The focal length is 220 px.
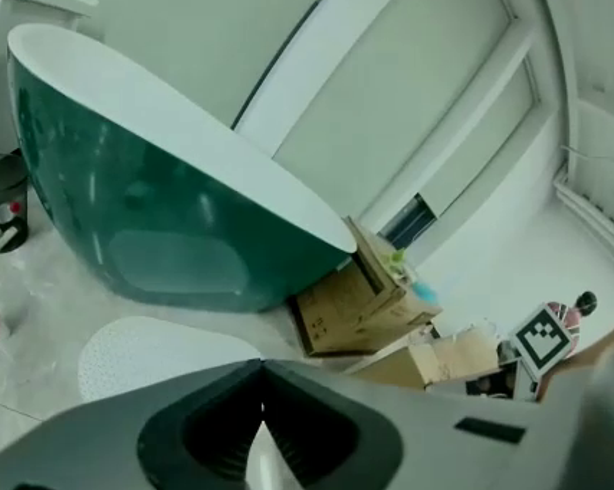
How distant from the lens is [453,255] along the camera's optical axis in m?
2.488

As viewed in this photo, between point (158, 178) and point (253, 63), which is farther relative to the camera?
point (253, 63)

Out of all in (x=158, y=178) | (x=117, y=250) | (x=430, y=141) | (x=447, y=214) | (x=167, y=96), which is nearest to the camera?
(x=158, y=178)

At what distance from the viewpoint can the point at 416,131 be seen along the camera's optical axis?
4.516ft

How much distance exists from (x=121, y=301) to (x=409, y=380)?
1.080m

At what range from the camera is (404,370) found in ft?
2.398

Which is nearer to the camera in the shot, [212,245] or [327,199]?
[212,245]

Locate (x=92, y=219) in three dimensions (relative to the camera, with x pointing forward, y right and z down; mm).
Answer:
(328, -452, -60)

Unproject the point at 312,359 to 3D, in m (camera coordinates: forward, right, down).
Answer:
(1.085, 0.047, 0.607)

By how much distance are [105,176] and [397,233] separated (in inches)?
106.83

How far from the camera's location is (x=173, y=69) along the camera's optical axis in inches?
29.84

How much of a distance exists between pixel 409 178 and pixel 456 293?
7.978 feet

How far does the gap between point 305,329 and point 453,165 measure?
6.162 feet

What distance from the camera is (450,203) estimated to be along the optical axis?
2.134 metres

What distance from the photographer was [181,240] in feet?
1.559

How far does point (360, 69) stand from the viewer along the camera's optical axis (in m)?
1.010

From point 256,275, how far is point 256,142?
703 millimetres

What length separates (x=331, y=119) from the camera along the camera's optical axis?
116.4 centimetres

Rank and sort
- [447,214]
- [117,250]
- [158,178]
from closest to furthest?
1. [158,178]
2. [117,250]
3. [447,214]

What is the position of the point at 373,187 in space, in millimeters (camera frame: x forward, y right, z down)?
(1598, 492, -420)

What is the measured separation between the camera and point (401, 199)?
1.608 meters

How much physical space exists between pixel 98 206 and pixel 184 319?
1.900ft
